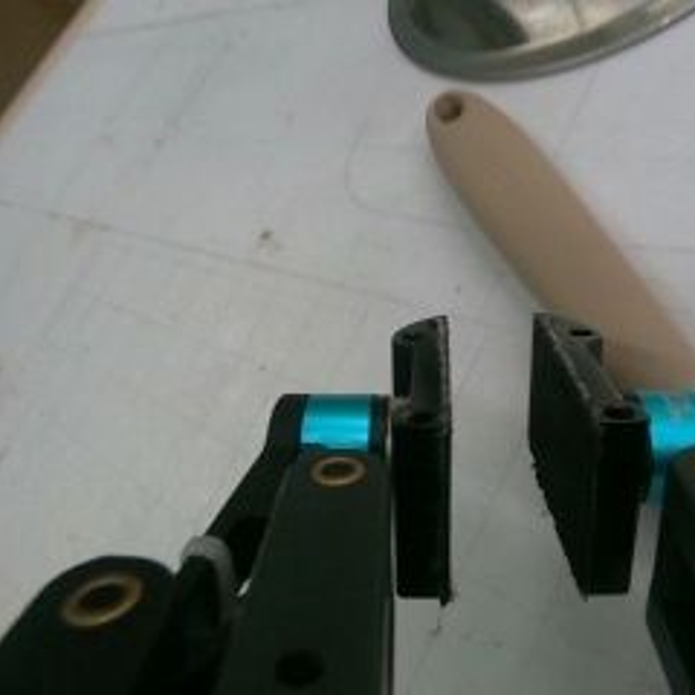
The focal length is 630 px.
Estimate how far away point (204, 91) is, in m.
0.282
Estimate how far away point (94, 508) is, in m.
0.193
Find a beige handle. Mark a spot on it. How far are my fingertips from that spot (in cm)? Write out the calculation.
Where the fingertips would meet: at (476, 393), depth ≈ 11.2 cm
Beige handle: at (531, 212), depth ≈ 14.7 cm
Ahead = object depth - fingertip depth = 14.7 - 11.2 = 3.5 cm
Right of the fingertips ≈ 1.6 cm
Down from the fingertips ≈ -4.0 cm
Straight-line distance = √(ahead² + right² + down²) = √(3.5² + 1.6² + (-4.0)²) = 5.6 cm
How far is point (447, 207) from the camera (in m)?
0.174
